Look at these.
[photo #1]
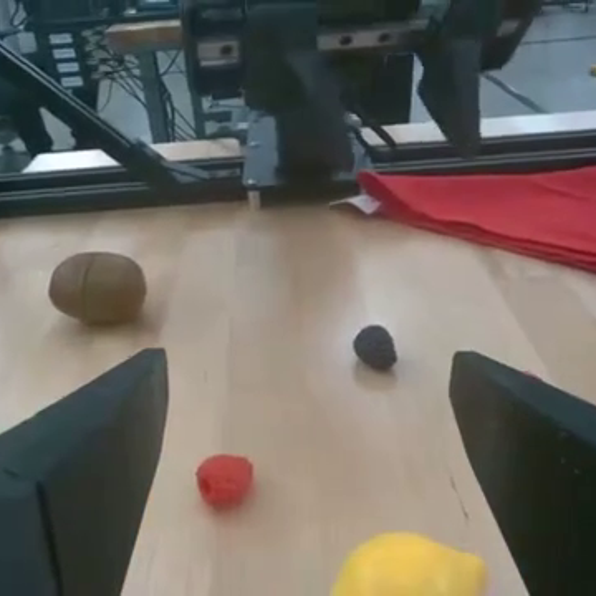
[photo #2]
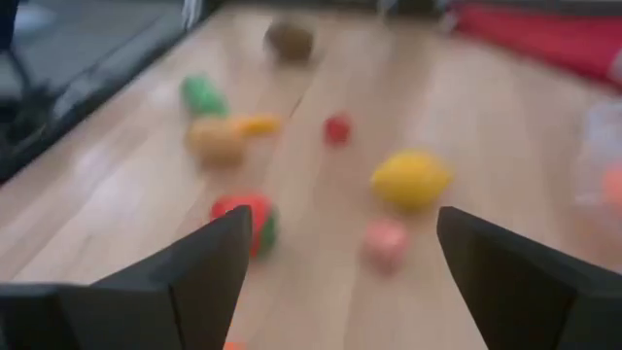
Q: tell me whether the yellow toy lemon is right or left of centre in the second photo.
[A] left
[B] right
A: B
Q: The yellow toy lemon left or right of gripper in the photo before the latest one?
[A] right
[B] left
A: A
